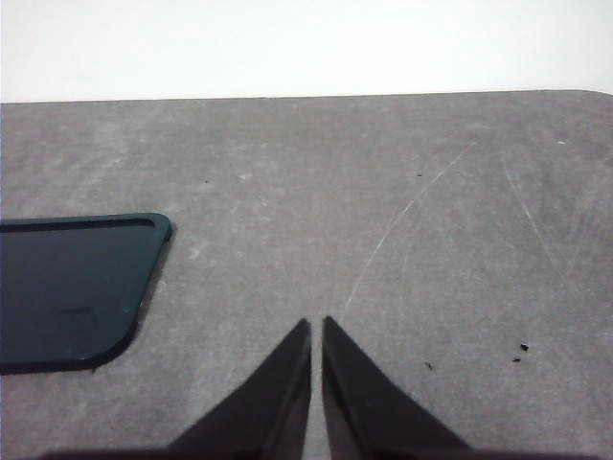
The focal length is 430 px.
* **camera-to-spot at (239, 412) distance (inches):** 3.0
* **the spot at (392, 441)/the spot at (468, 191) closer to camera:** spot at (392, 441)
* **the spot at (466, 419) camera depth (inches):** 8.8
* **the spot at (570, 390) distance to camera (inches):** 9.4
